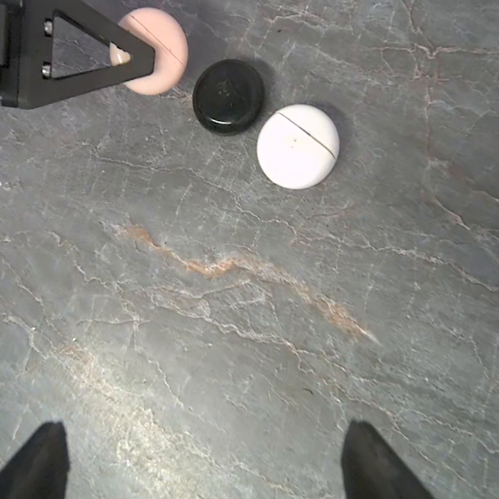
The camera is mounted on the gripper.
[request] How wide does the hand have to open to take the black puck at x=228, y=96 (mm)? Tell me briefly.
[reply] Edge to edge, the black puck at x=228, y=96 spans 48 mm.
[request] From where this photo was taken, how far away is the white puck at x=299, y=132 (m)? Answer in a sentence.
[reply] From where the picture was taken, the white puck at x=299, y=132 is about 0.271 m away.
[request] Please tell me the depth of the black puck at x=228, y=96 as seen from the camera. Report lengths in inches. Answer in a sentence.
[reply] The distance between the lens and the black puck at x=228, y=96 is 11.6 in.
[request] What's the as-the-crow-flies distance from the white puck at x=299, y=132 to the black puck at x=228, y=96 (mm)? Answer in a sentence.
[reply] As the crow flies, the white puck at x=299, y=132 to the black puck at x=228, y=96 is 54 mm.
